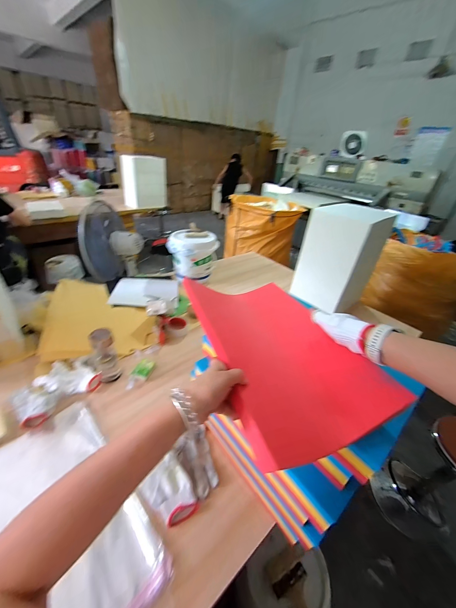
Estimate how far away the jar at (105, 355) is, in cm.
77.6
